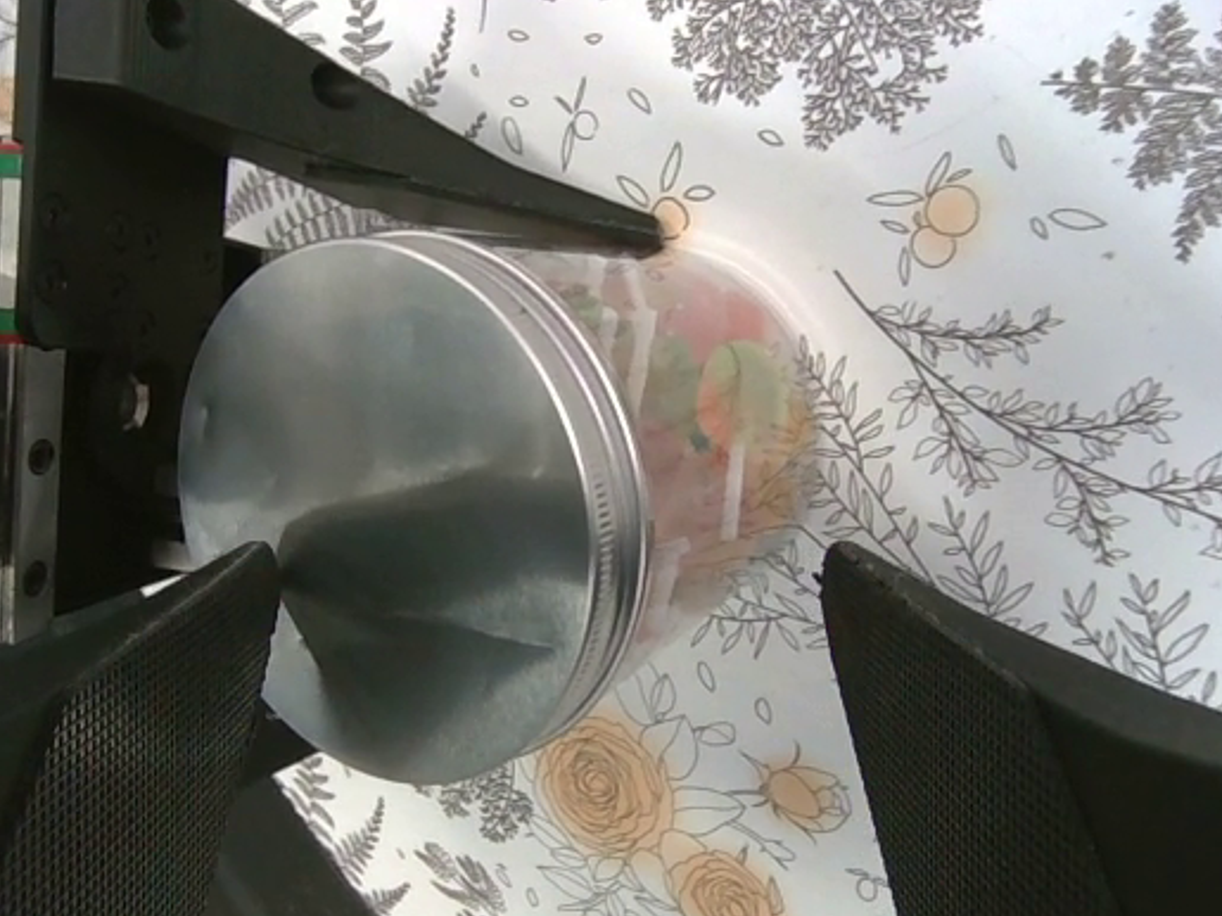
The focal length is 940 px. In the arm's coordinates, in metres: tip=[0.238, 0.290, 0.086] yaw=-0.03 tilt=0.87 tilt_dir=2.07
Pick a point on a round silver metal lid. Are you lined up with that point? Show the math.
Round silver metal lid: at (404, 421)
Going straight down, the gripper lands at: (552, 564)
Error right in the image ≈ -0.012 m
Error up in the image ≈ 0.025 m
Image right, in the arm's axes = (cos(yaw), sin(yaw)) = (cos(-0.03), sin(-0.03)) = (1.000, -0.030)
Image up, in the arm's axes = (-sin(yaw), cos(yaw)) = (0.030, 1.000)
Move = error right · image right + error up · image up = -0.012 · (1.000, -0.030) + 0.025 · (0.030, 1.000) = (-0.011, 0.025) m
Target = tip + move = (0.238, 0.290) + (-0.011, 0.025) = (0.227, 0.315) m
Distance to move = √((-0.011)² + 0.025²) = 0.027 m
Lined up (within 0.02 m)? 0.027 ≥ 0.02, so no
